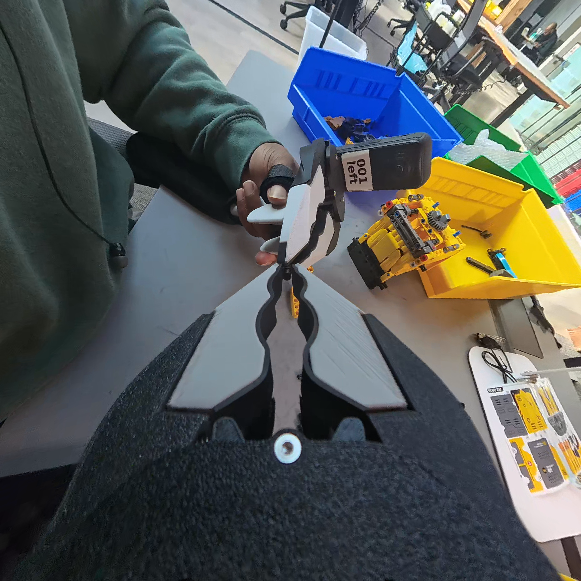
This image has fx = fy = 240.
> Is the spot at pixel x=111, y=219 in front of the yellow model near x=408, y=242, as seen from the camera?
Yes.
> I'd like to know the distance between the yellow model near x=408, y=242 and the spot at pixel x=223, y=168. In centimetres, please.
23.8 cm.
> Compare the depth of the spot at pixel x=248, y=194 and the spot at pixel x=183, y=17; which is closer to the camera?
The spot at pixel x=248, y=194.
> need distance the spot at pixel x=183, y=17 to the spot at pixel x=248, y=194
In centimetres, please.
264.3 cm.
